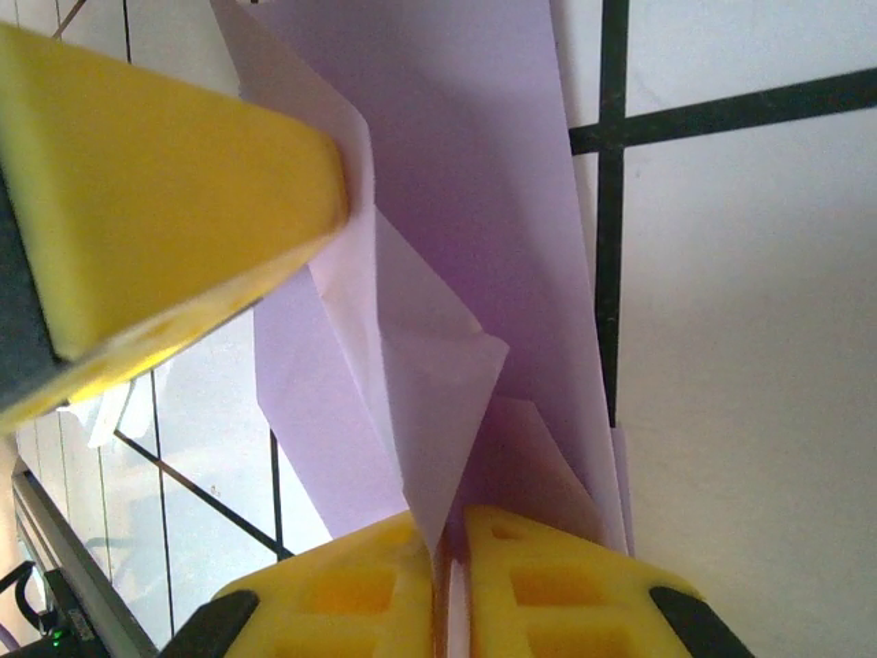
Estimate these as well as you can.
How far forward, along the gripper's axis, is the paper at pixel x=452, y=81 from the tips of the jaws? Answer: 1.4 inches from the fingertips.
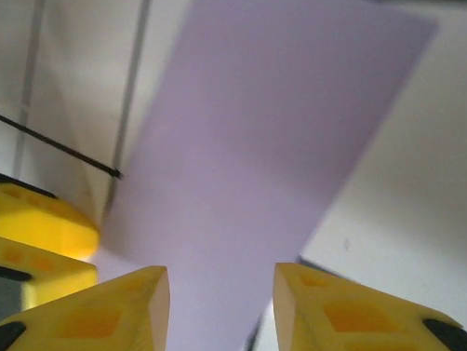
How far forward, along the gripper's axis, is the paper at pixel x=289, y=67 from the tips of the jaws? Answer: 2.9 inches from the fingertips.
